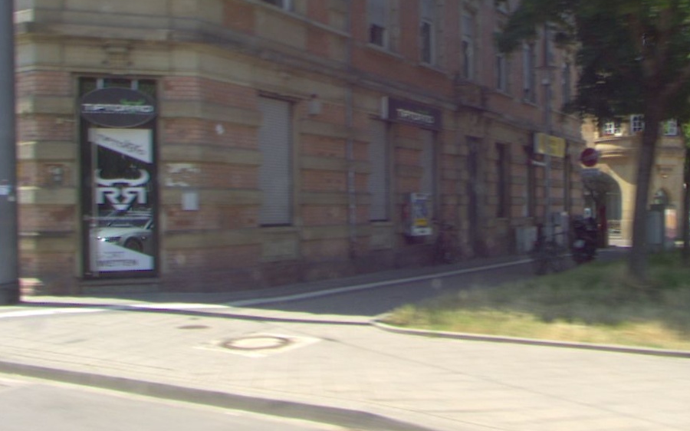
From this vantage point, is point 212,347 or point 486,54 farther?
point 486,54

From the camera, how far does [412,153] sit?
747 inches

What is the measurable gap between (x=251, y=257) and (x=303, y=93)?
132 inches

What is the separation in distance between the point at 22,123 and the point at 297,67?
16.0 feet

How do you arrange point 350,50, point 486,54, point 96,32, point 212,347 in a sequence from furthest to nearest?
point 486,54 > point 350,50 > point 96,32 > point 212,347

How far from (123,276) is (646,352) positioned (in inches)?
333

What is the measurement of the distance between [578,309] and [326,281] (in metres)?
6.10

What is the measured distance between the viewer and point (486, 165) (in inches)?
897

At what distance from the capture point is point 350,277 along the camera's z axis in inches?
622

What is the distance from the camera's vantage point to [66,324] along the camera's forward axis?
949 centimetres

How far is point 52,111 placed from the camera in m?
12.0

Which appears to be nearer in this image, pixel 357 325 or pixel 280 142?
pixel 357 325

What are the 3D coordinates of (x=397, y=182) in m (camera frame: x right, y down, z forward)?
(1.33, -0.78, 18.44)

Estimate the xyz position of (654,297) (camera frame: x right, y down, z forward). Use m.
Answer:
(4.78, 1.22, 11.23)

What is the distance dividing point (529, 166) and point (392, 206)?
10.4 m

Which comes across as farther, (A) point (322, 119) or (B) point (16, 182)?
(A) point (322, 119)

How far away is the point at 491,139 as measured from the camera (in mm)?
23308

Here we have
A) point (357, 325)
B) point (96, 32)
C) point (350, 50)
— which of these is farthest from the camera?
point (350, 50)

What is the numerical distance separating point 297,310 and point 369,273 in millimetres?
6512

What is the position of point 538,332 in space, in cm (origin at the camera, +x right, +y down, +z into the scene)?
(216, 125, 821)

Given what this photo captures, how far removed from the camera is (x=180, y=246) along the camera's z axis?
12.5 metres

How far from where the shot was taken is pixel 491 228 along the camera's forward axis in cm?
2333

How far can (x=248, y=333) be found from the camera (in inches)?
351
